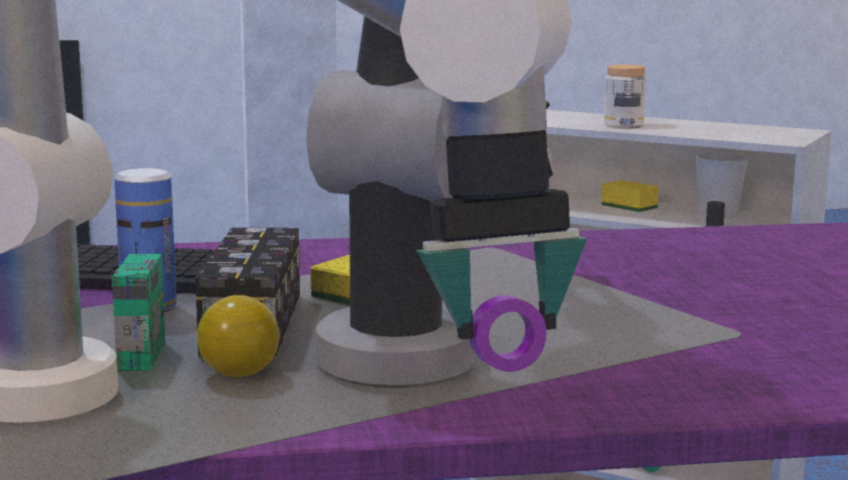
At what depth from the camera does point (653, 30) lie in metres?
4.89

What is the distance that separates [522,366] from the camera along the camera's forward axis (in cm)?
84.2

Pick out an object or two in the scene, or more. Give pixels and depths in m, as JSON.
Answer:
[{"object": "ball", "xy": [238, 336], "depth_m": 0.994}, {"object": "box", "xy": [138, 312], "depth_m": 1.031}]

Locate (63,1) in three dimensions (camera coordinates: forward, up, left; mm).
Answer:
(4266, 810, 1224)

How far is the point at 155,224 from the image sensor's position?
1.18 m

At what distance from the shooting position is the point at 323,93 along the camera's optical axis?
1001mm

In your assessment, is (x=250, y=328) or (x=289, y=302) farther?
(x=289, y=302)

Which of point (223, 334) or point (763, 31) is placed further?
point (763, 31)

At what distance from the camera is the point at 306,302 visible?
124.5 cm

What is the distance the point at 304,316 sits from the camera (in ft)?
3.93

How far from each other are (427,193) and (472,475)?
224 millimetres

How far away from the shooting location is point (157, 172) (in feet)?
3.91

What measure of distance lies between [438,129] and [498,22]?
0.20 m

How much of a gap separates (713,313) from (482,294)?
230mm

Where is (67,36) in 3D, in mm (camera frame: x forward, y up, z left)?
(4295, 696, 1219)

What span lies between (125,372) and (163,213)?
0.20 metres

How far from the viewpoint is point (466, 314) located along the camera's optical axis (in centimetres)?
83.3

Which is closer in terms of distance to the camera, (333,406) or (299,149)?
(333,406)
